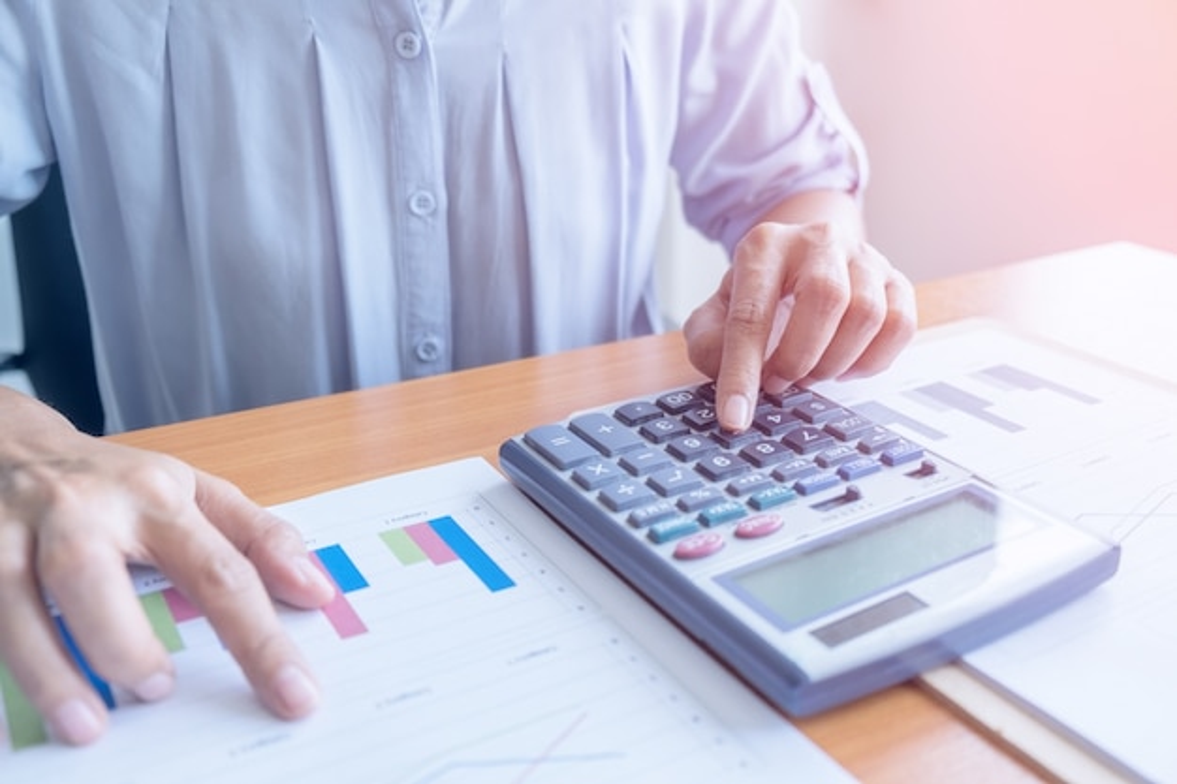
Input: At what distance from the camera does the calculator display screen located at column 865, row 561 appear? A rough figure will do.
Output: Roughly 50 cm.
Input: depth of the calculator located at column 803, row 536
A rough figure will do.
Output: Roughly 51 cm.
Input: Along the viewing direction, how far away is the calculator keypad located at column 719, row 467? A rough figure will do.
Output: Roughly 55 cm.
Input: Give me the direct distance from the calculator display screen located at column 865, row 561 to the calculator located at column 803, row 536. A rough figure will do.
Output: Roughly 2 cm.
